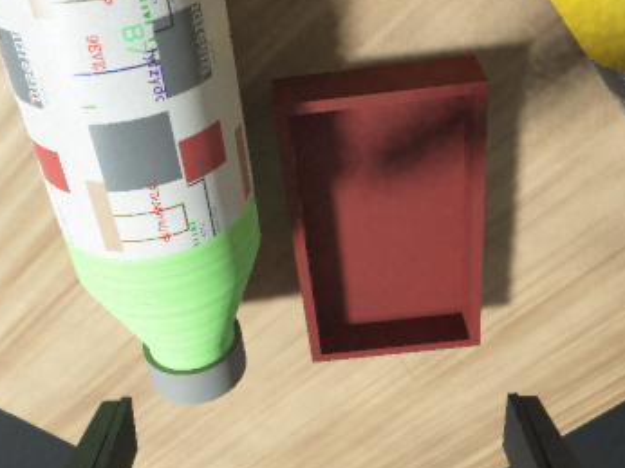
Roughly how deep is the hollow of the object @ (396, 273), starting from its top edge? About 0.5 in
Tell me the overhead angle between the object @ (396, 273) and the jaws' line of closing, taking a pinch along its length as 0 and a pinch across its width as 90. About 85 deg
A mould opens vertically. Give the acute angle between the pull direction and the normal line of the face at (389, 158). About 0 deg
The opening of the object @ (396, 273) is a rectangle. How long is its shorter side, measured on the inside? About 1.9 in
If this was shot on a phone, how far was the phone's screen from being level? About 38 deg
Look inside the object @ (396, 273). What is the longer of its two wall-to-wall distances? About 3.5 in
